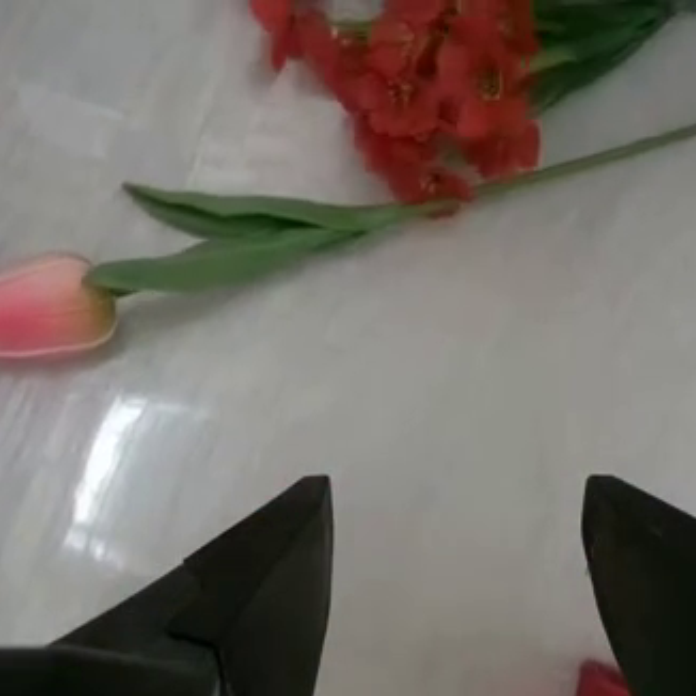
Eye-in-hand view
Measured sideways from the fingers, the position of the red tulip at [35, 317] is 0.120 meters left.
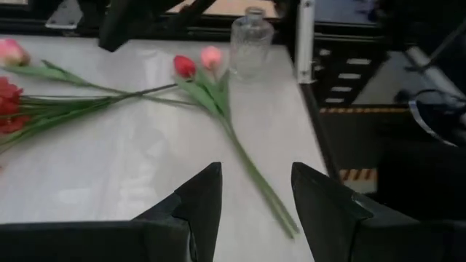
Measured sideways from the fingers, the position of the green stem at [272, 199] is 0.035 meters right.
